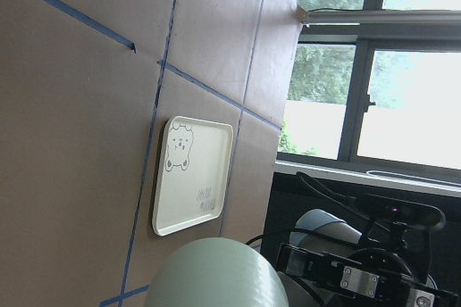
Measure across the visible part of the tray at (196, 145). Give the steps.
Physical size ~ 22.4 cm
Opposite edges: (185, 227), (200, 120)
Size in pixels = sqrt((200 - 185)**2 + (227 - 120)**2) = 108 px
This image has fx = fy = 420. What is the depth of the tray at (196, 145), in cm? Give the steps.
Distance = focal length * physical size / size in pixels = 420 * 22.4 / 108 = 87.1 cm
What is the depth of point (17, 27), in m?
0.44
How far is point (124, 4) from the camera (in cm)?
58.5
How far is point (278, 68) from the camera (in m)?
1.28
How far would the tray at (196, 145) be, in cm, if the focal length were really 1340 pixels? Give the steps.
Distance = focal length * physical size / size in pixels = 1340 * 22.4 / 108 = 277.9 cm
